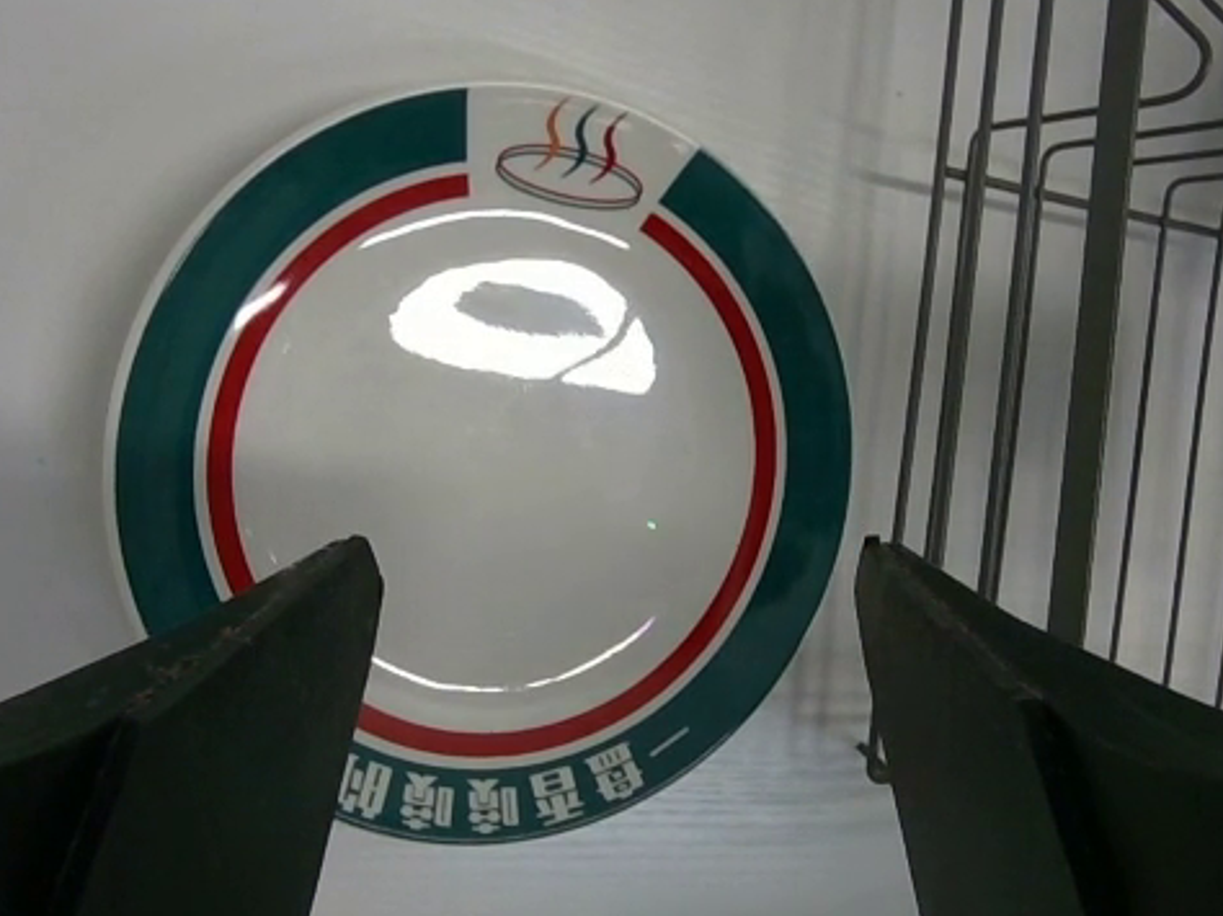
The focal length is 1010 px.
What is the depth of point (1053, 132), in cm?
35.6
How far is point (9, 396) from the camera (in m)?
0.23
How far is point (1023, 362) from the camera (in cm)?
35.5
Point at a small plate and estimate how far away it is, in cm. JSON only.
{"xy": [488, 331], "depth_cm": 27.7}
